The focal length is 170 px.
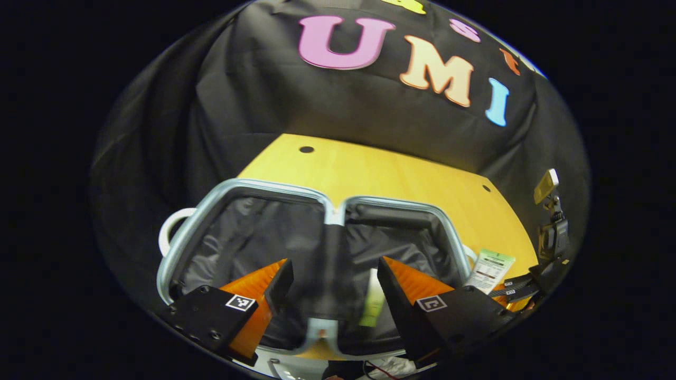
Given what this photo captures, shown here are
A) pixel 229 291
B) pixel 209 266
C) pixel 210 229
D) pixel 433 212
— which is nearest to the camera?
pixel 229 291

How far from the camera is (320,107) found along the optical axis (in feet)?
1.798

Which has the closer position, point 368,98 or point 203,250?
point 203,250

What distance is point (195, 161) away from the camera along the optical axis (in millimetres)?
527

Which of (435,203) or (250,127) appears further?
(250,127)

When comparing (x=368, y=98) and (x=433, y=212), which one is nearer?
(x=433, y=212)

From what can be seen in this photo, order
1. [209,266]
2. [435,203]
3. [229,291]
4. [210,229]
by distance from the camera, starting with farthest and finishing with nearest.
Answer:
[435,203] → [210,229] → [209,266] → [229,291]

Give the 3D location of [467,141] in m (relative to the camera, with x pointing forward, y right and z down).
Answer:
(0.588, 0.611, -0.274)

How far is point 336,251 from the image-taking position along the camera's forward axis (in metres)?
0.200

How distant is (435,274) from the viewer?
0.234 m

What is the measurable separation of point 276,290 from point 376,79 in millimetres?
651

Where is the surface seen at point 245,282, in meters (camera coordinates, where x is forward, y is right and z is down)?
(0.085, -0.061, 0.068)

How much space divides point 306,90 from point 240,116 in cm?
30.1

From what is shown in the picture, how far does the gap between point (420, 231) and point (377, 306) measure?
201mm

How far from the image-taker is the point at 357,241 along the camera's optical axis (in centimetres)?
28.4

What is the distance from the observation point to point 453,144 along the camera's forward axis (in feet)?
2.011

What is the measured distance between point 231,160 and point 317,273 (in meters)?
0.727

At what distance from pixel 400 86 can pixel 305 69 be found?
33.7cm

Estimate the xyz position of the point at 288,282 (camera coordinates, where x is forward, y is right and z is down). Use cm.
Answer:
(11.6, -4.1, 8.3)

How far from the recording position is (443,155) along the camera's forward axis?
66.4 centimetres

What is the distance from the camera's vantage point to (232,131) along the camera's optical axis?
57.8 cm

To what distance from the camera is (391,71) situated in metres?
0.415

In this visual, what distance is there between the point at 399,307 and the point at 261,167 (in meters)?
0.483
